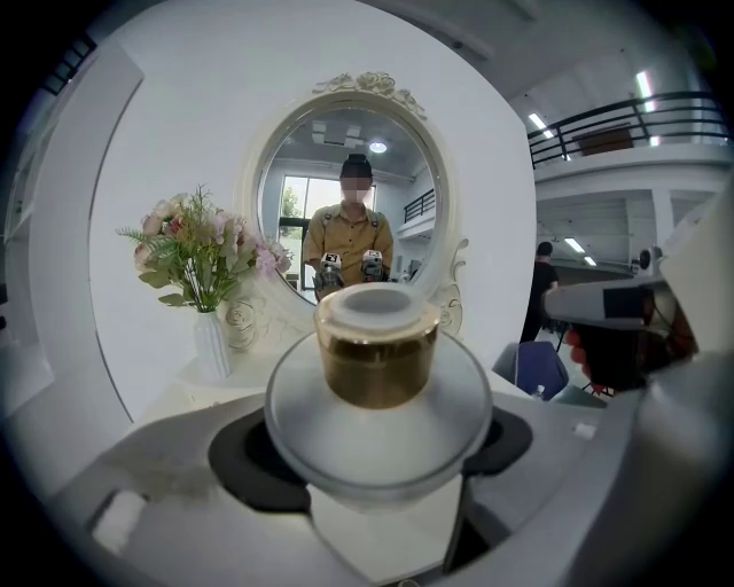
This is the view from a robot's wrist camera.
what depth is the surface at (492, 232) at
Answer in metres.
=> It's 0.487 metres away.
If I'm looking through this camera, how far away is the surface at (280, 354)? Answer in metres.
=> The depth is 0.368 metres.
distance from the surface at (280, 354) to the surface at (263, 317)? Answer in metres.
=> About 0.099 metres apart.
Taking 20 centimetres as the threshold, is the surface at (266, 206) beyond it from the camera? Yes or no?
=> yes
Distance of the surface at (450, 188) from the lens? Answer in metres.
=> About 0.384 metres from the camera.
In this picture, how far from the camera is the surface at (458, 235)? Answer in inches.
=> 16.3 inches, roughly.
